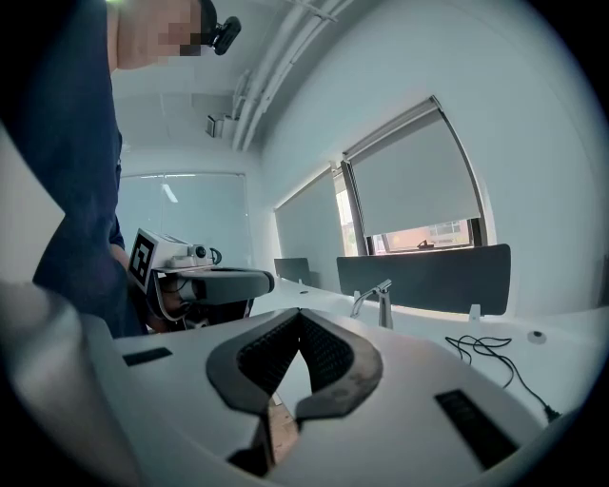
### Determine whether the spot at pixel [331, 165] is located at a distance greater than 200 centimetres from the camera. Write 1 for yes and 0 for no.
0

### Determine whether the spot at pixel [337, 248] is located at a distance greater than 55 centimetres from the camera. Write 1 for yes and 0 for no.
1

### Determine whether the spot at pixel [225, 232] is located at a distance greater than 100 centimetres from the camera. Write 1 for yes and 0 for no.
1

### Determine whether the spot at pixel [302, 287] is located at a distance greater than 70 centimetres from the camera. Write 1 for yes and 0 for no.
1

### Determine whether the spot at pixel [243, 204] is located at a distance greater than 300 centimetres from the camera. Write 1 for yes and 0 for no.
0

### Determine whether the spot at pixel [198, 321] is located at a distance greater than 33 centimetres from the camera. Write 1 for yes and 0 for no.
0

